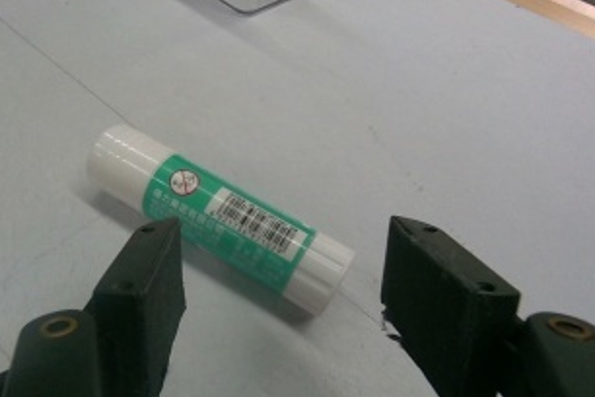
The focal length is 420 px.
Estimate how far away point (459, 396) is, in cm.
7.3
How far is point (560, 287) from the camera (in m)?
0.17
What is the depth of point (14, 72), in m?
0.20
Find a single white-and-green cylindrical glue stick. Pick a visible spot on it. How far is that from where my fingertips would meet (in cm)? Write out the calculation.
Where the fingertips would meet: at (279, 249), depth ≈ 11.2 cm
Single white-and-green cylindrical glue stick: at (218, 218), depth ≈ 13.8 cm
Forward = object depth − fingertip depth = 13.8 − 11.2 = 2.6 cm
Right of the fingertips ≈ -1.8 cm
Down from the fingertips ≈ -0.9 cm
Total distance = √(forward² + right² + down²) = √(2.6² + (-1.8)² + (-0.9)²) = 3.3 cm
